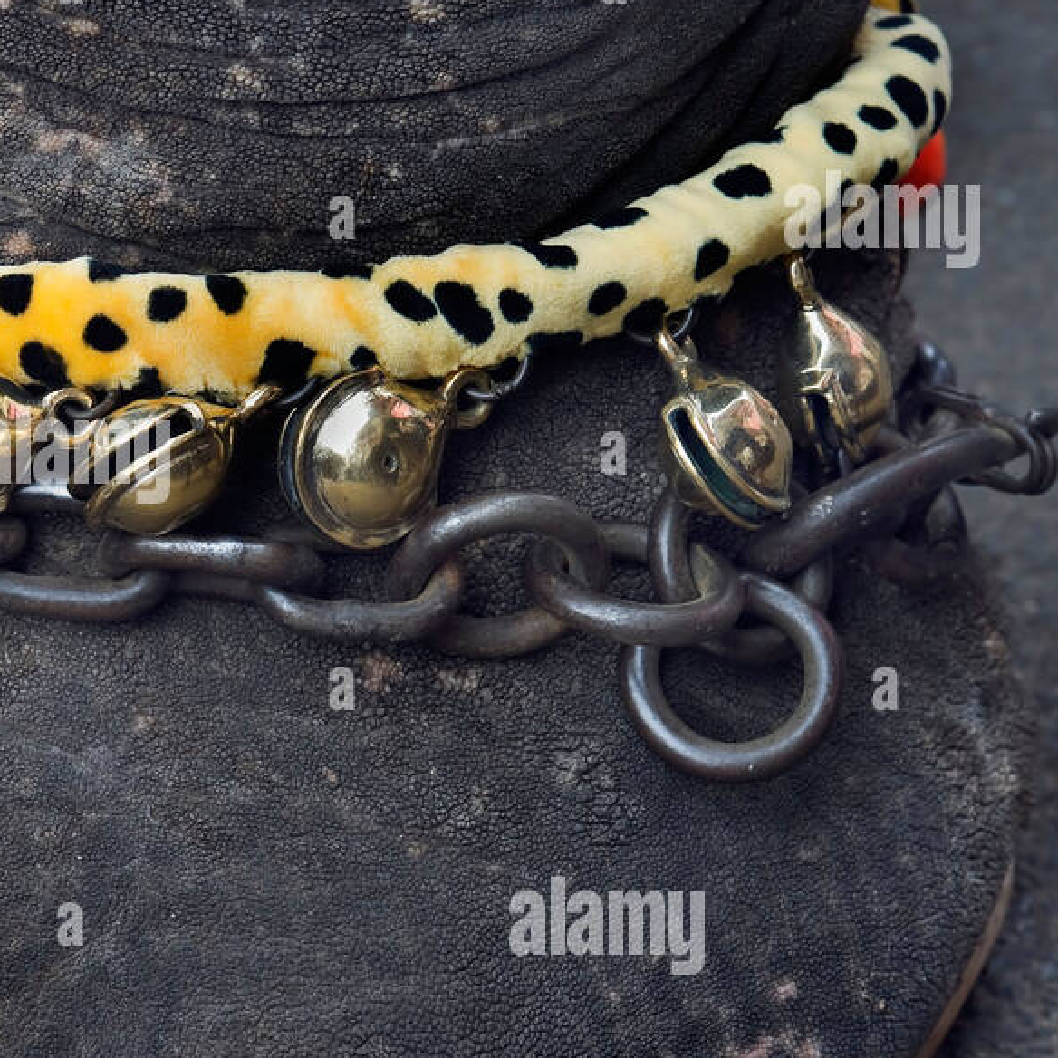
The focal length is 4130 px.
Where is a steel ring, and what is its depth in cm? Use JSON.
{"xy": [778, 736], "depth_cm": 96.9}
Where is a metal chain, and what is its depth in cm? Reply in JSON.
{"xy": [417, 571], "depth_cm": 96.5}
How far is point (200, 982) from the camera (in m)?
0.977
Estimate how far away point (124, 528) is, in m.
0.959
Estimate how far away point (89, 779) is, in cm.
98.8
